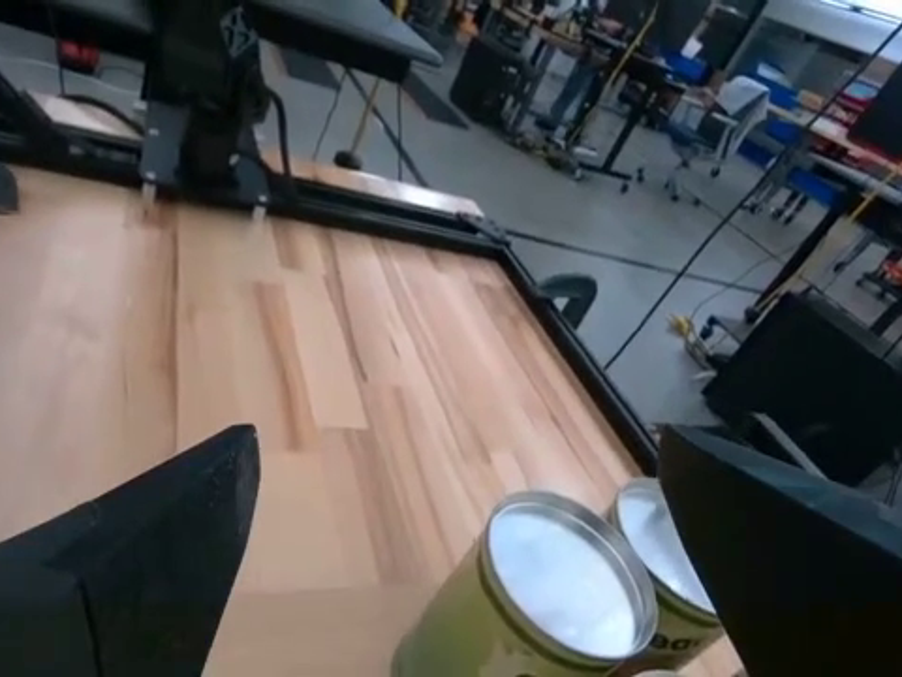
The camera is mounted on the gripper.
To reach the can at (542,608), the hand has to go right.
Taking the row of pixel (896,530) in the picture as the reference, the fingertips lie above it.
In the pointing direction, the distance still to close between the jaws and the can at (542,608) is 6.1 centimeters.
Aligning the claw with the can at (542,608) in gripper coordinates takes 3.2 centimeters to the right and 9.7 centimeters down.
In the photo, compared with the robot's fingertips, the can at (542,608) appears lower.
